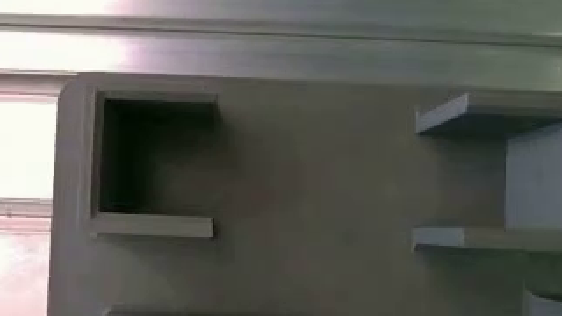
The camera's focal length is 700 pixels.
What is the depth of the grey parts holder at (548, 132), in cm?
17.0
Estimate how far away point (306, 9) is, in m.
0.218
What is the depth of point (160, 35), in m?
0.218
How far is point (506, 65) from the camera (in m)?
0.216
